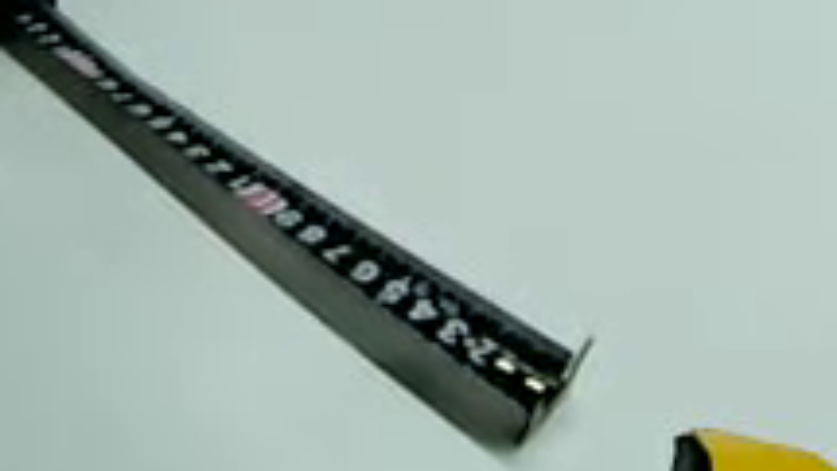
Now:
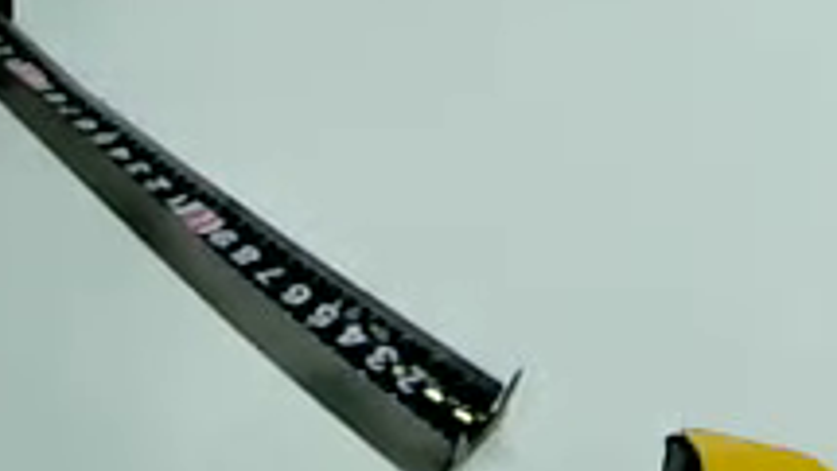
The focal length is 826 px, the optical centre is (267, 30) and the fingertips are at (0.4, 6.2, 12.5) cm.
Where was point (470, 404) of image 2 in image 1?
[541, 373]
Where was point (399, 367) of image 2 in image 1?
[470, 340]
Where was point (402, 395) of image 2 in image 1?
[476, 366]
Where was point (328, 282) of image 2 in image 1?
[396, 259]
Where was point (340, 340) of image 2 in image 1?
[411, 315]
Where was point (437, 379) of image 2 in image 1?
[509, 350]
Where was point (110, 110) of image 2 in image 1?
[164, 96]
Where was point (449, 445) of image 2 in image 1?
[525, 413]
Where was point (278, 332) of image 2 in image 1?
[348, 309]
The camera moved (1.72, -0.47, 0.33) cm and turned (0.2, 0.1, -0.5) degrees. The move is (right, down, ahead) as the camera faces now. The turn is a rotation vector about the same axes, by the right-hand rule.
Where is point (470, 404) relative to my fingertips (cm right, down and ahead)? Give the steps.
In image 1: (541, 373)
Lens distortion: too large to triangulate
Depth by eye ≈ 17.7 cm
Right of the camera ≈ 4.8 cm
Down from the camera ≈ 8.9 cm
From the fingertips = (right, down, depth) - fingertips = (4.8, 8.9, 17.7) - (0.4, 6.2, 12.5) = (4.4, 2.7, 5.2) cm
Between the fingers? no
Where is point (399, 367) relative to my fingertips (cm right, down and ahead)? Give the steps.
In image 1: (470, 340)
Lens distortion: too large to triangulate
Depth by eye ≈ 18.8 cm
Right of the camera ≈ 3.2 cm
Down from the camera ≈ 8.2 cm
From the fingertips = (right, down, depth) - fingertips = (3.2, 8.2, 18.8) - (0.4, 6.2, 12.5) = (2.8, 2.0, 6.3) cm
Between the fingers? no
